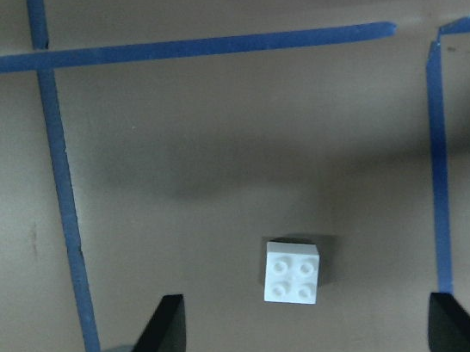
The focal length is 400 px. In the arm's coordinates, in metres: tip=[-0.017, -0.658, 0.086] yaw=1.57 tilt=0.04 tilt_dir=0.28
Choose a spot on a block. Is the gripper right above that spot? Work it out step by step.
Block: pixel (291, 262)
Spot straight below the gripper: (296, 228)
Gap right in the picture ~ -0.004 m
Gap up in the picture ~ -0.018 m
Picture right, in the arm's axes = (cos(yaw), sin(yaw)) = (cos(1.57), sin(1.57)) = (0.001, 1.000)
Picture up, in the arm's axes = (-sin(yaw), cos(yaw)) = (-1.000, 0.001)
Move = gap right * picture right + gap up * picture up = -0.004 * (0.001, 1.000) + (-0.018) * (-1.000, 0.001) = (0.018, -0.004) m
New position = tip + move = (-0.017, -0.658) + (0.018, -0.004) = (0.001, -0.662) m
Length of the move = sqrt(0.018**2 + (-0.004)**2) = 0.018 m
Lined up (within 0.02 m)? 0.018 < 0.02, so yes
